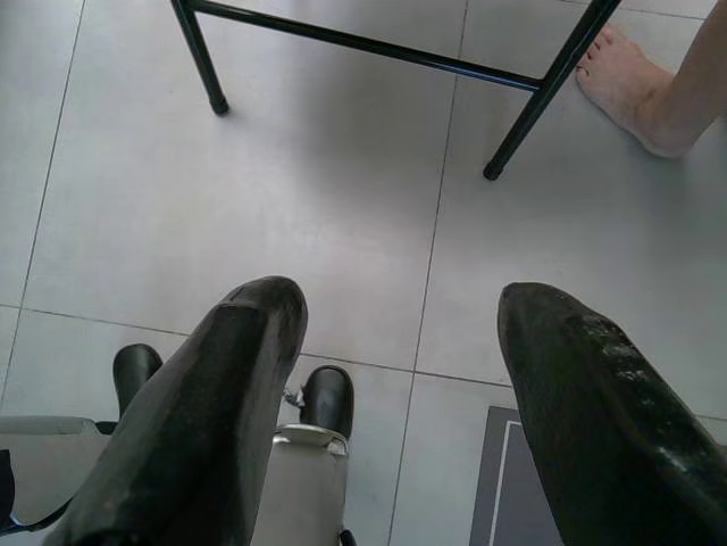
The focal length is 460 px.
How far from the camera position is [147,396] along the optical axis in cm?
6.0

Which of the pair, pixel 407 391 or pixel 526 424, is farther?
pixel 407 391

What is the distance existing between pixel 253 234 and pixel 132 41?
340 millimetres

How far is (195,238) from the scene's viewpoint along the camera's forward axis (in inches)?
25.65

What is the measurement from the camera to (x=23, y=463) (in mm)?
325

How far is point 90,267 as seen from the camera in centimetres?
65.2

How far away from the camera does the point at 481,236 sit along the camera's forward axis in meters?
0.656

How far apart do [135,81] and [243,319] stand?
73.0cm

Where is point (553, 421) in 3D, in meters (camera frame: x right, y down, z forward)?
(0.031, 0.025, 0.074)

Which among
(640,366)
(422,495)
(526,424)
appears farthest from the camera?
(422,495)

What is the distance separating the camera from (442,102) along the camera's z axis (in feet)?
2.191

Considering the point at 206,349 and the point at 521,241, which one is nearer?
the point at 206,349

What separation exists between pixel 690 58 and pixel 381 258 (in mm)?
444

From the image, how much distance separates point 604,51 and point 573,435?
29.84 inches

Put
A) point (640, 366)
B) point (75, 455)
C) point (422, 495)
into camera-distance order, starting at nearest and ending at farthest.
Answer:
1. point (640, 366)
2. point (75, 455)
3. point (422, 495)

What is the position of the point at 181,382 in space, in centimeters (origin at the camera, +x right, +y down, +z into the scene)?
(-2.4, 1.5, 6.0)

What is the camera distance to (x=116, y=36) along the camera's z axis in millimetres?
673

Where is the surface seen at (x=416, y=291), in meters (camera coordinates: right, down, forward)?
(0.074, 0.034, 0.648)

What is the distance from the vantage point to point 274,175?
656 mm

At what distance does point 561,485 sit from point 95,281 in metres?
0.710

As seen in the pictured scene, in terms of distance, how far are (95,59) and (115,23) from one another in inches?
2.39

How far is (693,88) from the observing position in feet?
1.809
